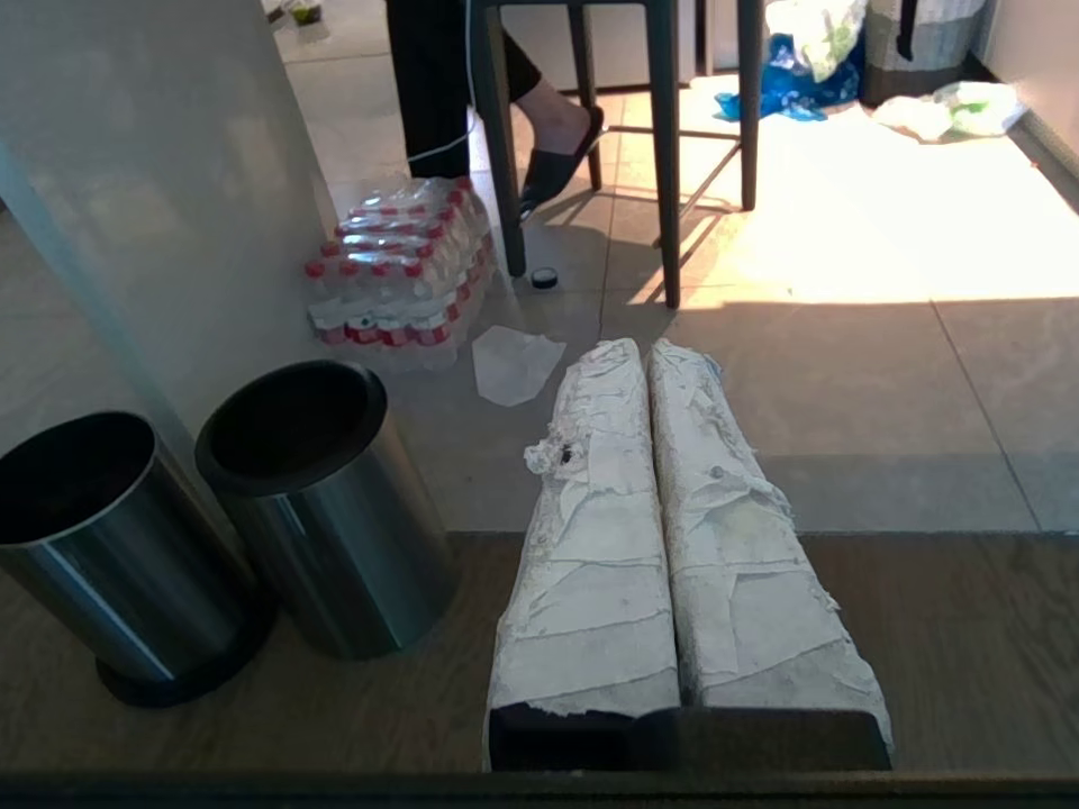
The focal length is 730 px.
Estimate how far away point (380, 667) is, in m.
0.910
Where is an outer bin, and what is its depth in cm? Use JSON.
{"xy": [83, 552], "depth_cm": 72.8}
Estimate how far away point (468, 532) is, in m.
1.056
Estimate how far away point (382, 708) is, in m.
0.870
